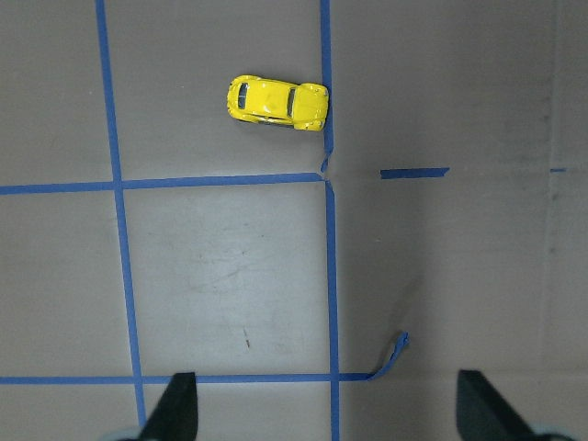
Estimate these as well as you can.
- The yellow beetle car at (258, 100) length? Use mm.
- around 107 millimetres
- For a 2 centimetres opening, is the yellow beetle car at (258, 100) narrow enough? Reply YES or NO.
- NO
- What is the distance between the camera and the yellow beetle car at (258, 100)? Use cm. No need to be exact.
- around 44 centimetres
